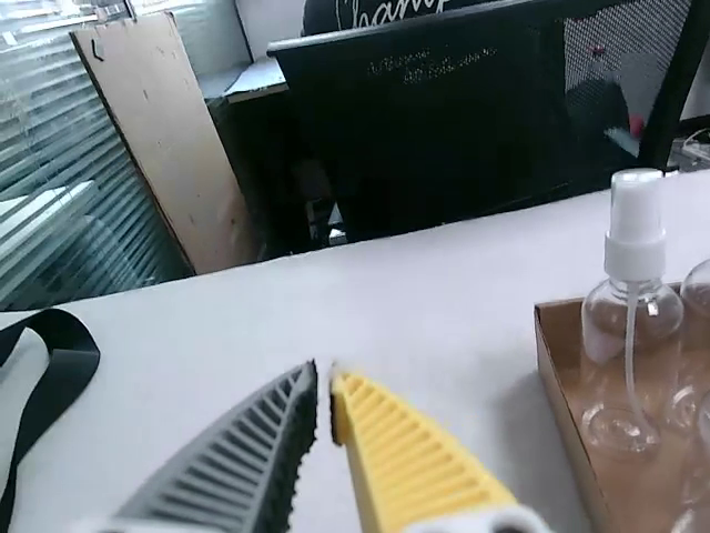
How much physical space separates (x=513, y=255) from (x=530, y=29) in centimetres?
30.0

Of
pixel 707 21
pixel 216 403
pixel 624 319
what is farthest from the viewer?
pixel 707 21

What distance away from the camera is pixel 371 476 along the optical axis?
0.09 meters

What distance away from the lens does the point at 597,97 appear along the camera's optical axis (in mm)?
688

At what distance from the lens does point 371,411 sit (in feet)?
0.35

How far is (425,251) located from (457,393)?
20.6cm

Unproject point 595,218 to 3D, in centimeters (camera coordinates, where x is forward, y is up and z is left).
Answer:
(52.5, 5.2, -24.8)

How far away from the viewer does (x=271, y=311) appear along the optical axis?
533 mm

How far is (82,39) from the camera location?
0.93m

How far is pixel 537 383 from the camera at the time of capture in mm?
369

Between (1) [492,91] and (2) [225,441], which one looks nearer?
(2) [225,441]

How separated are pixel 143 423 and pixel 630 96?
72.1 centimetres

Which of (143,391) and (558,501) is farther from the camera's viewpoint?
(143,391)

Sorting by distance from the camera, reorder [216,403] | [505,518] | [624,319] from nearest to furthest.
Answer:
[505,518] < [624,319] < [216,403]

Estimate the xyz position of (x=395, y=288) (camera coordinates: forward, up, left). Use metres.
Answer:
(0.511, -0.021, -0.039)

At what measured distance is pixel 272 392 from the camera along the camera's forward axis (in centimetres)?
11.3

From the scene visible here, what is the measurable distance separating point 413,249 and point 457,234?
53 mm

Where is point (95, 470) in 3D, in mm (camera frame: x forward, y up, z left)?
(411, -165, 214)

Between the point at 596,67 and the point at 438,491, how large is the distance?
2.371ft

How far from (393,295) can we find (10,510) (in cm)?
36.4

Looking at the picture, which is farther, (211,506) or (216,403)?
(216,403)

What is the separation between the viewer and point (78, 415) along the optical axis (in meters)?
0.47

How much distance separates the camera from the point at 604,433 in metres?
0.32
